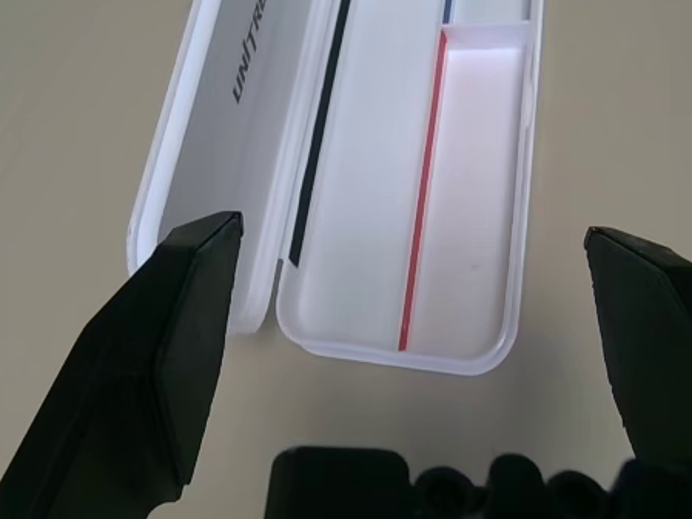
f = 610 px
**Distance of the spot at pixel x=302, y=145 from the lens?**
~25.1 cm.

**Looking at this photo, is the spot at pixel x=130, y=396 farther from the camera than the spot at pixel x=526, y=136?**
Nope.

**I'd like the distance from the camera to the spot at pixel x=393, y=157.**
~24.7 cm.

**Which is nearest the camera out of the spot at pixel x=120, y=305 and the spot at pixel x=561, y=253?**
The spot at pixel x=120, y=305.

